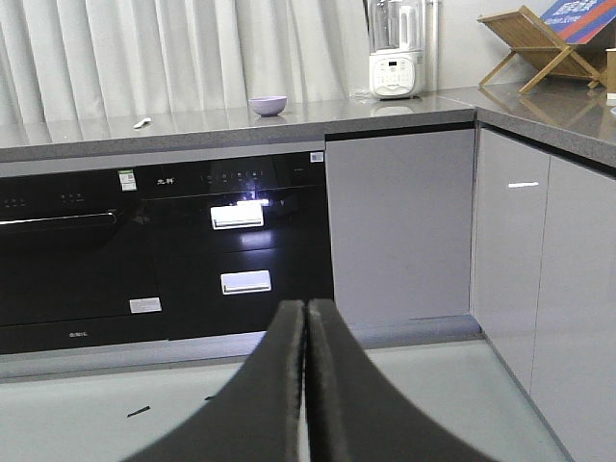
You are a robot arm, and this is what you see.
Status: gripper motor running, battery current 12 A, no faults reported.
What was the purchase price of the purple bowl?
The photo cannot show its price.
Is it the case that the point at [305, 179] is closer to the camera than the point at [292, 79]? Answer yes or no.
yes
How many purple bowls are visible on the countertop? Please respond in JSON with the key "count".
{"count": 1}
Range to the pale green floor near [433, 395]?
I'd say 1.45 metres.
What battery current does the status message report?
12 A.
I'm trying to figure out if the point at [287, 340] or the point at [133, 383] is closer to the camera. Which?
The point at [287, 340], it seems.
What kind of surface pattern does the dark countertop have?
Fine speckles.
